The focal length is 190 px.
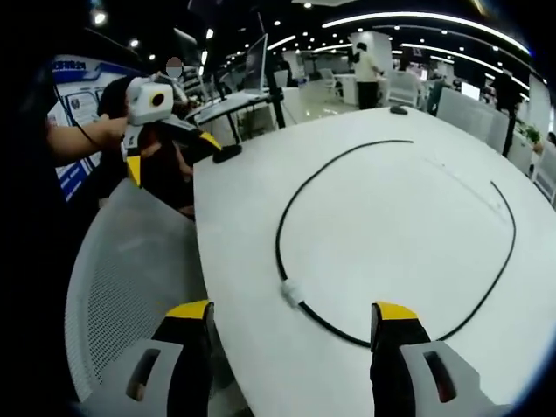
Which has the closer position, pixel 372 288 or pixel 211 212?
pixel 372 288

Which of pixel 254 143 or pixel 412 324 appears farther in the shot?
pixel 254 143

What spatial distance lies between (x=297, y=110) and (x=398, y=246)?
7.139 feet

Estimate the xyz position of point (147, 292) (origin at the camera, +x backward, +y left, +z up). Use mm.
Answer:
(-202, 195, -121)

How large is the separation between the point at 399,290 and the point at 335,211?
0.164 meters

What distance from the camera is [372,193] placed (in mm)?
311

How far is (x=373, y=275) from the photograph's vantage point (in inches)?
7.93

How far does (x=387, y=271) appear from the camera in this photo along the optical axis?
20.0 centimetres

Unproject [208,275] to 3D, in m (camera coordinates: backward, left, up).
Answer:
(-0.251, 0.105, -0.100)

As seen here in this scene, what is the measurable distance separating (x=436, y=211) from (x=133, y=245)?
1.733 feet

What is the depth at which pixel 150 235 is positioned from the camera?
275 mm

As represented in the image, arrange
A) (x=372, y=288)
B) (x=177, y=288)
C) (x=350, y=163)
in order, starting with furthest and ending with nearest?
(x=350, y=163), (x=177, y=288), (x=372, y=288)

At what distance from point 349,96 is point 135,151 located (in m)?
4.176

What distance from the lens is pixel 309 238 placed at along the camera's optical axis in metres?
0.269

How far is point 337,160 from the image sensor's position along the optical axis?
41.9 cm

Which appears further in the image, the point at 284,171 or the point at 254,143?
the point at 254,143

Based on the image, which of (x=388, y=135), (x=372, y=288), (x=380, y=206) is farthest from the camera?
(x=388, y=135)

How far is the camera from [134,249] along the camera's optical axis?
229 millimetres

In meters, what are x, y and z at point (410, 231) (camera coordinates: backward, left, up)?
(-0.234, -0.206, -0.034)

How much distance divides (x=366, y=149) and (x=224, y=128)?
167.7cm

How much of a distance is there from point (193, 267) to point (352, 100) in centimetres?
412.4

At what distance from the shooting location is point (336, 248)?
24.5 cm

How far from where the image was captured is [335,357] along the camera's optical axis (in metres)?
0.141
